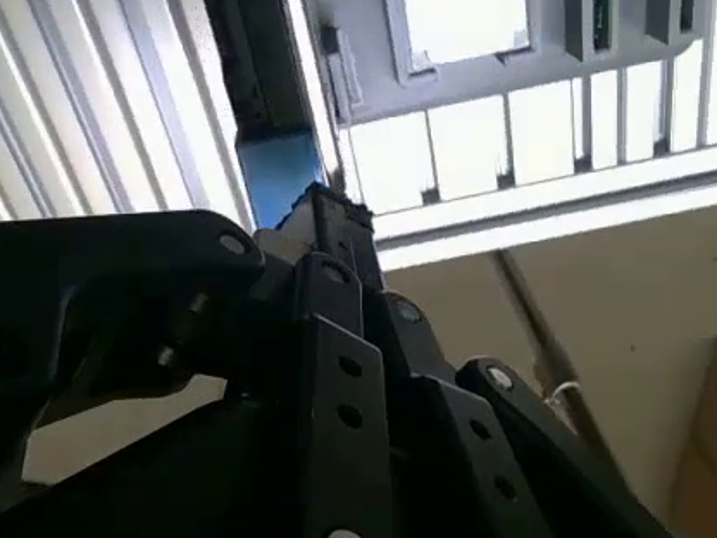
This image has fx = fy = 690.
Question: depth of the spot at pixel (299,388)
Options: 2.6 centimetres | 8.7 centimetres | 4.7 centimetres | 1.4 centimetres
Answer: 8.7 centimetres

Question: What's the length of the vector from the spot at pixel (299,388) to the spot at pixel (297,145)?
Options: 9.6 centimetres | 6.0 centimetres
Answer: 9.6 centimetres

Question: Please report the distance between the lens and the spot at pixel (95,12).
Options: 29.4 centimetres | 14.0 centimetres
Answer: 29.4 centimetres

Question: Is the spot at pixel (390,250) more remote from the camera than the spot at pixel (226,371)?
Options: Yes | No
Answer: Yes

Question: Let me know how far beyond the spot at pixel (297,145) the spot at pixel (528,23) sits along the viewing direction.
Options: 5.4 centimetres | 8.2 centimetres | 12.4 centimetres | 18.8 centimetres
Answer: 12.4 centimetres

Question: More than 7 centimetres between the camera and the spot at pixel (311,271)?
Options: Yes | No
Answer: Yes

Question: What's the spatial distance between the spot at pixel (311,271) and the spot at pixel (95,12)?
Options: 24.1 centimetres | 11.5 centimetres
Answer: 24.1 centimetres

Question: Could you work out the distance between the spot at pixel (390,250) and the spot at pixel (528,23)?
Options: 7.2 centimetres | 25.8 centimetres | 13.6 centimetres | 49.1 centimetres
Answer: 13.6 centimetres

